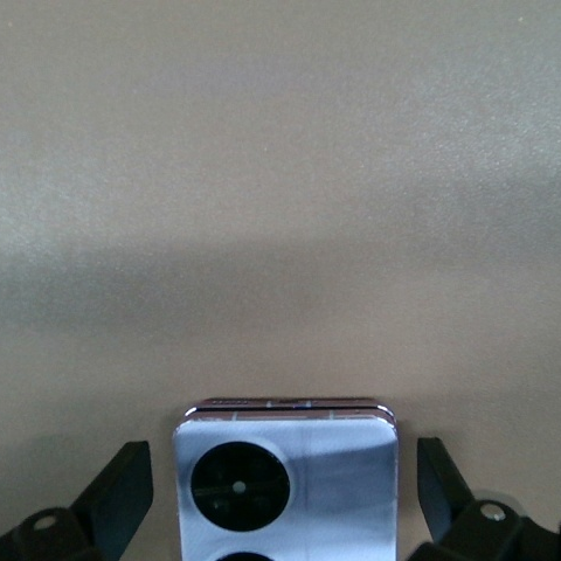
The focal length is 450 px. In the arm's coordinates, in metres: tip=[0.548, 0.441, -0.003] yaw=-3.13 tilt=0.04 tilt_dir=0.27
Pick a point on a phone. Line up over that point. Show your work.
Phone: at (286, 479)
Going straight down, the gripper lands at: (285, 447)
Gap right in the picture ≈ 0.003 m
Gap up in the picture ≈ 0.000 m
Picture right, in the arm's axes = (cos(yaw), sin(yaw)) = (cos(-3.13), sin(-3.13)) = (-1.000, -0.012)
Picture up, in the arm's axes = (-sin(yaw), cos(yaw)) = (0.012, -1.000)
Move = gap right · picture right + gap up · picture up = 0.003 · (-1.000, -0.012) + 0.000 · (0.012, -1.000) = (-0.003, 0.000) m
Target = tip + move = (0.548, 0.441) + (-0.003, 0.000) = (0.545, 0.441) m
Distance to move = √((-0.003)² + 0.000²) = 0.003 m
Lined up before the move (within 0.02 m)? 0.003 < 0.02, so yes
